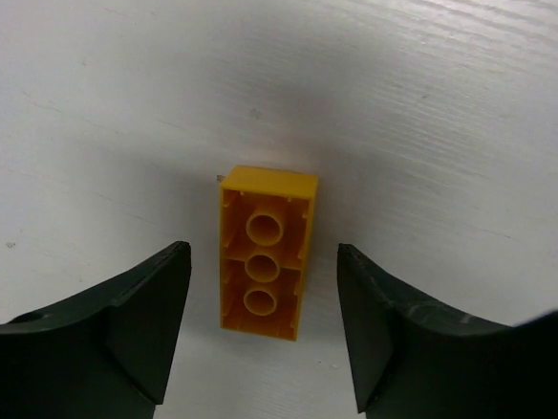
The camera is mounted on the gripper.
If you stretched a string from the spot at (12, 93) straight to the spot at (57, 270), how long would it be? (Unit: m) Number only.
0.085
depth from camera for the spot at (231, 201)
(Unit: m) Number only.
0.128
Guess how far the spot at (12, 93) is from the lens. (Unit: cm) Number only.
14.8
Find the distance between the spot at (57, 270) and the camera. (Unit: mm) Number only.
184
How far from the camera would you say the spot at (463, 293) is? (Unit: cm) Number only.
15.1
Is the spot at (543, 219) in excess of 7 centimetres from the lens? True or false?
True.
